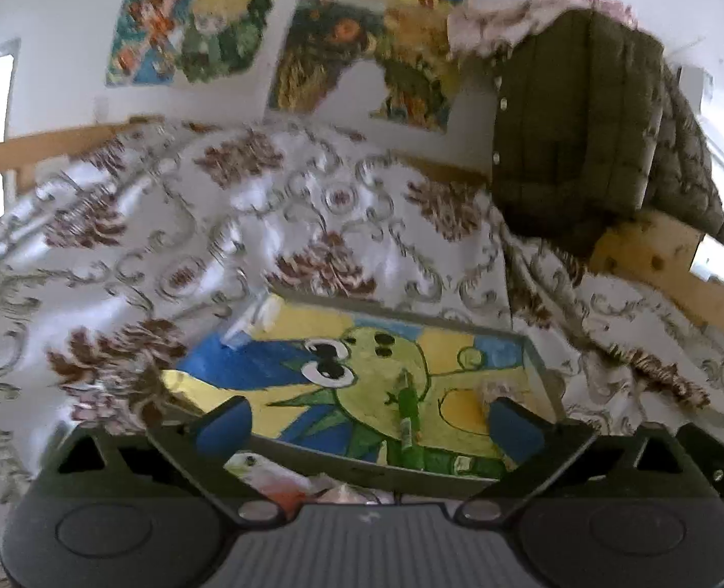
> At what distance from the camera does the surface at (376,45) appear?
~0.924 meters.
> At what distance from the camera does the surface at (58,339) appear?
~0.269 meters.
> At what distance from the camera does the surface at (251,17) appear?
~0.841 meters.
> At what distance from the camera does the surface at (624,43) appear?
~0.543 meters.
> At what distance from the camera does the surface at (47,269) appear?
~0.317 meters.
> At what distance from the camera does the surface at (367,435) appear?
~0.314 meters.
